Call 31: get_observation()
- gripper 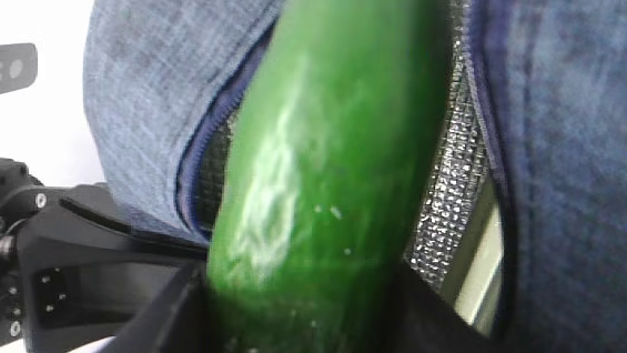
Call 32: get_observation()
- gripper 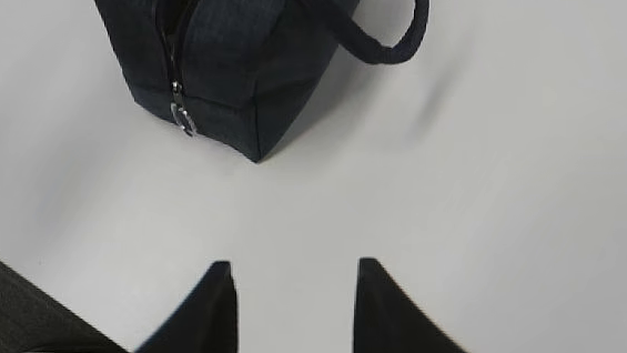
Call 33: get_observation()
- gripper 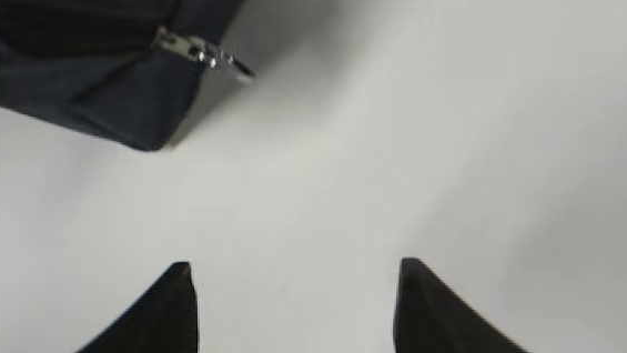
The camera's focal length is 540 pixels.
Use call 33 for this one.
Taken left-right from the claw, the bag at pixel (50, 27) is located 5.7cm left.
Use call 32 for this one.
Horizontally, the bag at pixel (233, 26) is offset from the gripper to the left.
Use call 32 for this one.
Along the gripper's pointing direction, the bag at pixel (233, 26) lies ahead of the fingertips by 22.2cm.
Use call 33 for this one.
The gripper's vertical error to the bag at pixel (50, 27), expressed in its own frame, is 5.3cm up.
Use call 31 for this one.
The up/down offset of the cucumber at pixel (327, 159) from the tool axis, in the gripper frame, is 4.1cm up.
